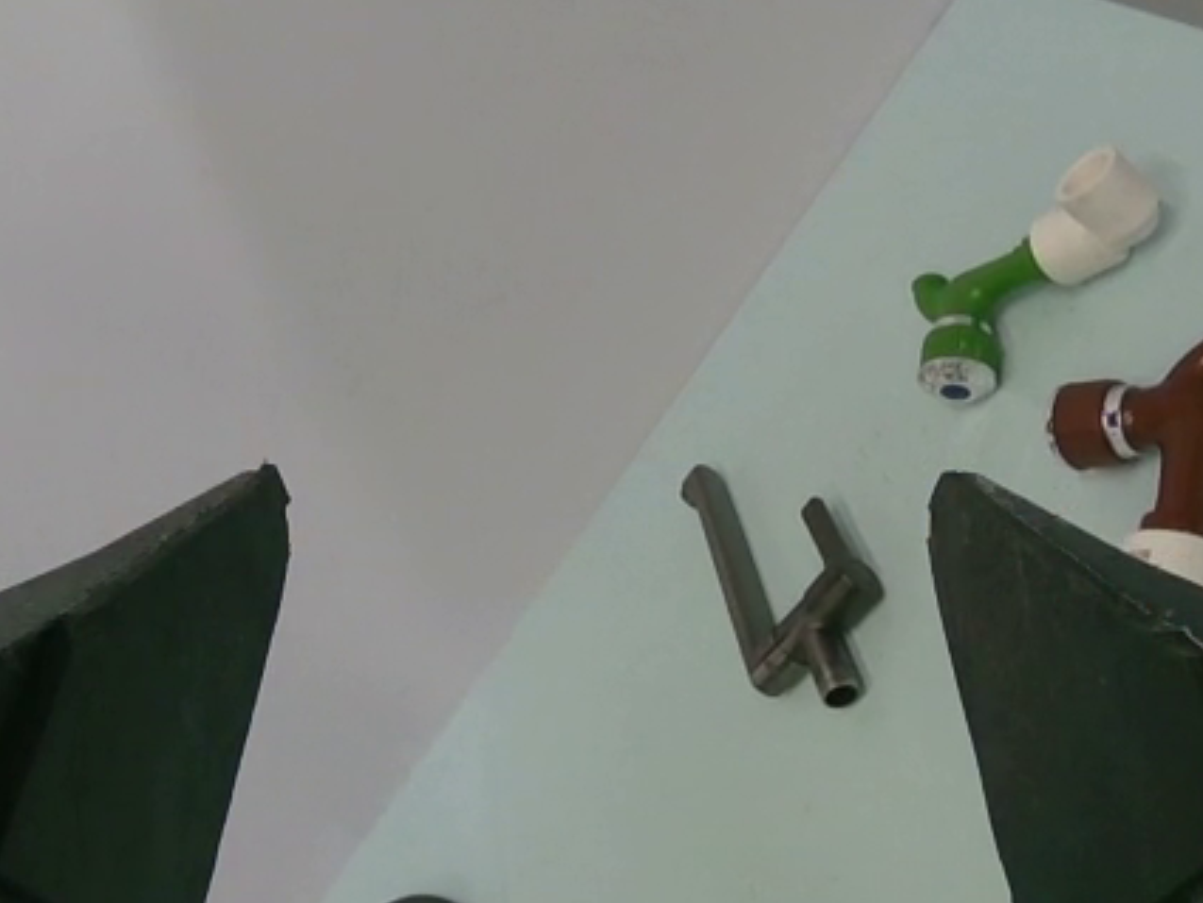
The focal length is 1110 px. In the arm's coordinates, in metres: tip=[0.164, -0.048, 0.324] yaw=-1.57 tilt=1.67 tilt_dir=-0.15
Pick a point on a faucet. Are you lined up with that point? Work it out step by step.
Faucet: pixel (808, 641)
Going straight down, the gripper lands: right of the picture
Offset right in the picture: about -0.253 m
Offset up in the picture: about 0.241 m
Picture right, in the arm's axes = (cos(yaw), sin(yaw)) = (cos(-1.57), sin(-1.57)) = (0.001, -1.000)
Picture up, in the arm's axes = (-sin(yaw), cos(yaw)) = (1.000, 0.001)
Move = offset right * picture right + offset up * picture up = -0.253 * (0.001, -1.000) + 0.241 * (1.000, 0.001) = (0.241, 0.253) m
New position = tip + move = (0.164, -0.048) + (0.241, 0.253) = (0.405, 0.205) m
Length of the move = sqrt(0.241^2 + 0.253^2) = 0.349 m
Lined up (within 0.02 m)? 0.349 >= 0.02, so no
